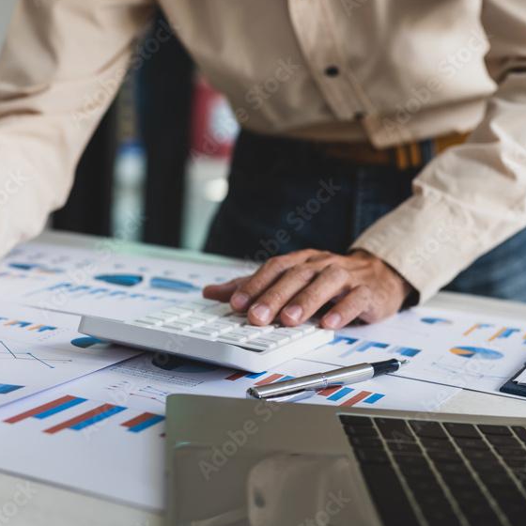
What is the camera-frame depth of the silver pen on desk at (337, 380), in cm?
66.5
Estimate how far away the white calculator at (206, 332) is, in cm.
74.6
